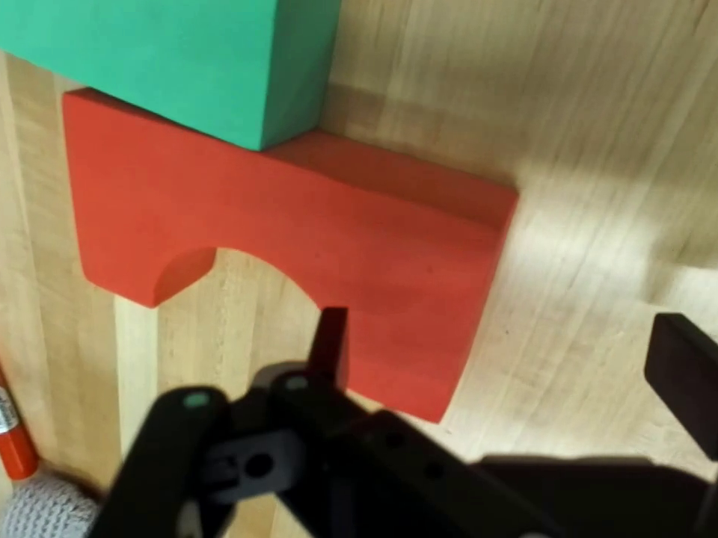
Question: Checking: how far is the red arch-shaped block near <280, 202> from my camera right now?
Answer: 168 millimetres.

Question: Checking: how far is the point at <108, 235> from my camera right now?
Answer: 206 millimetres.

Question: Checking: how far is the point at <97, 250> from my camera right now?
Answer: 212 millimetres.

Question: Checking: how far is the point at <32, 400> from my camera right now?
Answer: 357 millimetres.

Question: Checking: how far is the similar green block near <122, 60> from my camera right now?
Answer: 168 millimetres.

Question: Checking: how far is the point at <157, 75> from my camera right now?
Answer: 166 millimetres.

